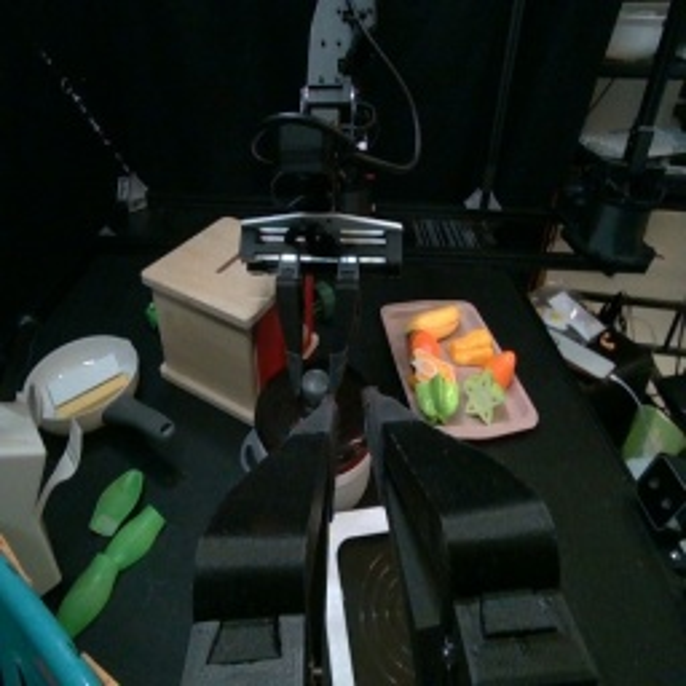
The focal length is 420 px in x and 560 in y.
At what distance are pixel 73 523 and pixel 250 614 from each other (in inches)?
17.81

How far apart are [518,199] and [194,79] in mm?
769

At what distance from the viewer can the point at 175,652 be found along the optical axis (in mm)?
352

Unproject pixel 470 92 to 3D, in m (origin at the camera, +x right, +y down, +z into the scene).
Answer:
(0.277, -0.419, 0.919)

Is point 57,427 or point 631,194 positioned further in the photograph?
point 631,194

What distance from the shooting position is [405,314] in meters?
0.682

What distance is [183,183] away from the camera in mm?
1000

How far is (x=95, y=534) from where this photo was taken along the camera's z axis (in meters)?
0.417

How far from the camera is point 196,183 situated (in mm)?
1001

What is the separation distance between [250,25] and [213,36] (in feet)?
0.267

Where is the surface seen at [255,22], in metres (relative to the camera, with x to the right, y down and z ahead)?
(-0.182, -0.500, 0.858)

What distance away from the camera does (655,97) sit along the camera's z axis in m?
0.756

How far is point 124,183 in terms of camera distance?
928 mm

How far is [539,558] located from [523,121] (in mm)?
1027

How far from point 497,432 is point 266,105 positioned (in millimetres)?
727

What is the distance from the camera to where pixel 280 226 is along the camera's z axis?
1.173ft

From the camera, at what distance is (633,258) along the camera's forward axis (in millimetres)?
809

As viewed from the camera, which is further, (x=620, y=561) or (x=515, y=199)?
(x=515, y=199)

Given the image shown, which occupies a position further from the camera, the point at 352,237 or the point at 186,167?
the point at 186,167

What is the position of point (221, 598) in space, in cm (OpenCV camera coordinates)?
(-2.0, 3.1, 6.9)

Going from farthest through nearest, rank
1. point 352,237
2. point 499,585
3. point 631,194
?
point 631,194, point 352,237, point 499,585

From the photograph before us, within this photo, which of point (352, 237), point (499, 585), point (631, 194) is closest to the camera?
point (499, 585)

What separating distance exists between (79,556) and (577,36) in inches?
42.75
